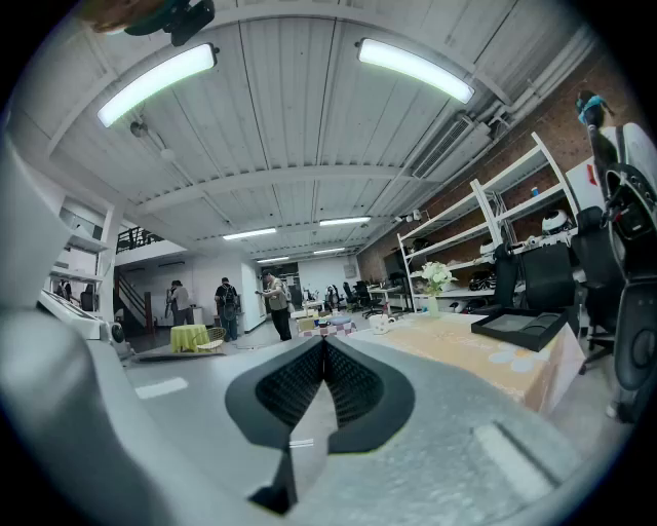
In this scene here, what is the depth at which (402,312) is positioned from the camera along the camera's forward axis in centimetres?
356.2

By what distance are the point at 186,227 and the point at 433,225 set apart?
5.342m

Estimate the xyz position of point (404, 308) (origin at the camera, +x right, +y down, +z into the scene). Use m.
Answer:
(2.225, 1.395, 3.894)

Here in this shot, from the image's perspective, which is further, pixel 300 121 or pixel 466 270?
pixel 466 270

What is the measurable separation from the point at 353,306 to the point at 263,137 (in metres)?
5.777

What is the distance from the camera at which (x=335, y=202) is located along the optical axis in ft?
10.920

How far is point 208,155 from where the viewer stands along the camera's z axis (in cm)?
150.6

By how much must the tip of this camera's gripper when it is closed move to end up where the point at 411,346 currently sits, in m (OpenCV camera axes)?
(0.341, 0.289, 0.399)

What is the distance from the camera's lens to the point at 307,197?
116.63 inches

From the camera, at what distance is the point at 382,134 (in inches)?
66.33

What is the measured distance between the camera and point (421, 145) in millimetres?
1697

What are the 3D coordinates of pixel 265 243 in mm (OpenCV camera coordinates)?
(-1976, -481, 4963)

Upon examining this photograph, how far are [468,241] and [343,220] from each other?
8.219 feet

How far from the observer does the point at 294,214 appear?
3.511 m

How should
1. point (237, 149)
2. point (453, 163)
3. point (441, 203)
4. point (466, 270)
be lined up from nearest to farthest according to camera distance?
1. point (237, 149)
2. point (453, 163)
3. point (466, 270)
4. point (441, 203)

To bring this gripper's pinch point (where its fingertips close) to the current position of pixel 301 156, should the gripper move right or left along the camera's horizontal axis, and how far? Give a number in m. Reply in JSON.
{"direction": "left", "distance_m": 0.322}

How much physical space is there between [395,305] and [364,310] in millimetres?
1147

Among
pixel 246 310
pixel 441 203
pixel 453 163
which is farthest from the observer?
pixel 246 310

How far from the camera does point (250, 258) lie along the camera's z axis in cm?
563.4

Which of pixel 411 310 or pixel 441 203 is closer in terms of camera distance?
pixel 441 203

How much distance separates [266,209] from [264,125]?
6.080 ft

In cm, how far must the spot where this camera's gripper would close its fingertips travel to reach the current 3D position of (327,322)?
169.4

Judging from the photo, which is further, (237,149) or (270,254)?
(270,254)

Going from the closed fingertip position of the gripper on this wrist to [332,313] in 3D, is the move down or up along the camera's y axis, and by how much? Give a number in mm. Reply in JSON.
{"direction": "down", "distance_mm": 690}

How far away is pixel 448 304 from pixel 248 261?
243.26 inches

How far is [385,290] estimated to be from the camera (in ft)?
13.367

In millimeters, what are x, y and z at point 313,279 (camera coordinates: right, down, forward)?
(-400, 781, 5553)
